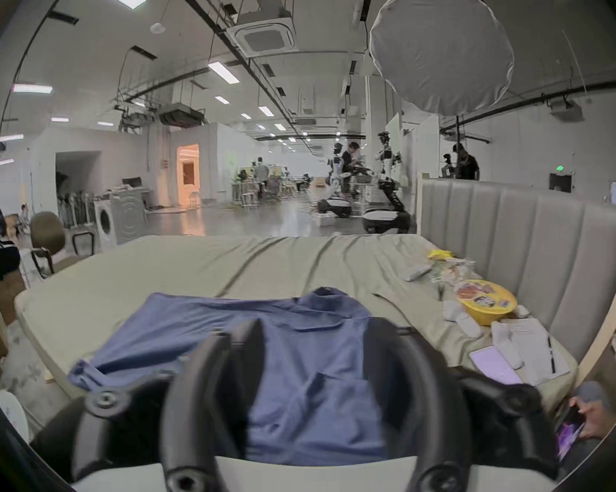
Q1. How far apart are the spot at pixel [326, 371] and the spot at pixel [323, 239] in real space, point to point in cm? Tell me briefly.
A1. About 84.4 cm apart.

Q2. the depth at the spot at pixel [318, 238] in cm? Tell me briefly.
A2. It's roughly 116.4 cm from the lens.

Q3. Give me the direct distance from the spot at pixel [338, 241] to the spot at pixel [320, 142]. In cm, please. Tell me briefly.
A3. I get 662.2 cm.

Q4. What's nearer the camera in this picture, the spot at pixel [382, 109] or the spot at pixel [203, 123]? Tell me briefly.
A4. The spot at pixel [382, 109] is closest.

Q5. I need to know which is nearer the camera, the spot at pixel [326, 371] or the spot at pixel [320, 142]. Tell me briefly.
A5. the spot at pixel [326, 371]

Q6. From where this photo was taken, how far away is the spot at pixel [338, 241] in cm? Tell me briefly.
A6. Roughly 111.2 cm.

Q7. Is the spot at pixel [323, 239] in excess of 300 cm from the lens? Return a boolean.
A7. False

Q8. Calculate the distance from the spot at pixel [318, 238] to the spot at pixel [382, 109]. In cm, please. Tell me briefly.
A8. I'd say 580.5 cm.

